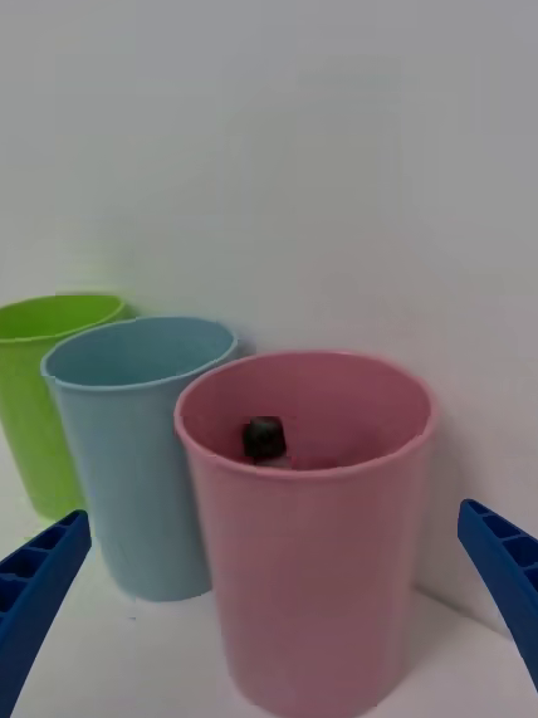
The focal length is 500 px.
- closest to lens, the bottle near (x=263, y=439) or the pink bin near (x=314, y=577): the pink bin
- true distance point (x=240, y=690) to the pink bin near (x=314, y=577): 15.5 cm
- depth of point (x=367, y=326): 38.4 cm
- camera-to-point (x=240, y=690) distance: 35.9 cm
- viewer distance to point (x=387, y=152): 33.5 cm
